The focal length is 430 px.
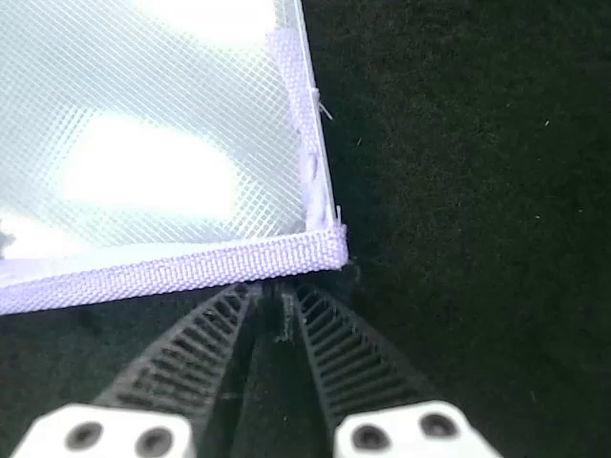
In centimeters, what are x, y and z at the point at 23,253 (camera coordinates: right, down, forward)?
(-8.7, 0.9, 13.8)

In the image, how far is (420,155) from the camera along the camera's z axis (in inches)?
5.55

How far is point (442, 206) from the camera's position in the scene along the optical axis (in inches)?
5.48

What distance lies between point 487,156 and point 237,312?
0.307 feet

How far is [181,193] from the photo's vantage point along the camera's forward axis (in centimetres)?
13.9

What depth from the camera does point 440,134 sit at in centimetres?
14.2

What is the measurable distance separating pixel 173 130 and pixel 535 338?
0.132 metres

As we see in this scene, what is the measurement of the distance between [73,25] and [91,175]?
0.051 meters

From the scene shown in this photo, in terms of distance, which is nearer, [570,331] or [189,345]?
[189,345]

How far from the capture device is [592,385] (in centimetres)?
13.4

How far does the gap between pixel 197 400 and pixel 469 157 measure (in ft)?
0.359

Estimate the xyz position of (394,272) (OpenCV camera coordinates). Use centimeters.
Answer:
(3.0, 1.5, 13.7)

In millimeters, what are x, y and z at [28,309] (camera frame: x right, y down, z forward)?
(-75, 23, 120)

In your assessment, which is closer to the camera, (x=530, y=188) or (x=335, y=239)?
(x=335, y=239)

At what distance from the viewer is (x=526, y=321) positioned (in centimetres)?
13.6

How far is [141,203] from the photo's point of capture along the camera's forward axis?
139 millimetres

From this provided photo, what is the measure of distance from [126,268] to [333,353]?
5.9cm

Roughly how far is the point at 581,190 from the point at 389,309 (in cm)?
7.3

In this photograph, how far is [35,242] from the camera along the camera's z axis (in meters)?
0.138

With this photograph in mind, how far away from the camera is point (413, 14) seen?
0.146m
